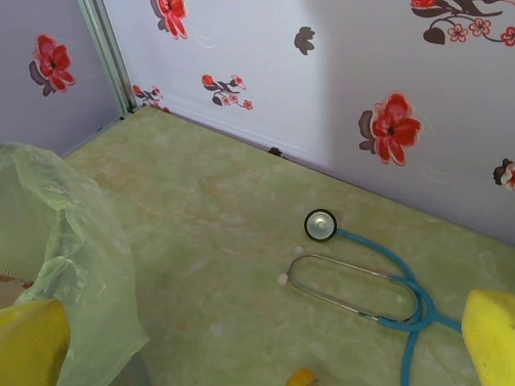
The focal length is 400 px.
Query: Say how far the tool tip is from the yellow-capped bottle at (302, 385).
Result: about 35.5 cm
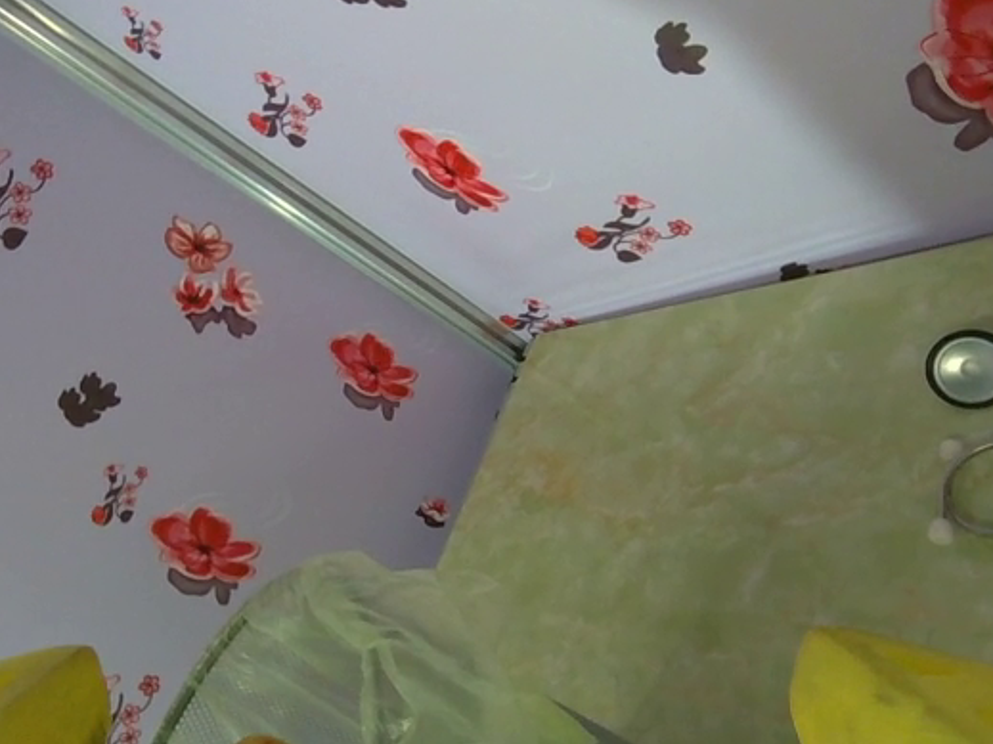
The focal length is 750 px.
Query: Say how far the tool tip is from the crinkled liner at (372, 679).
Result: about 18.1 cm
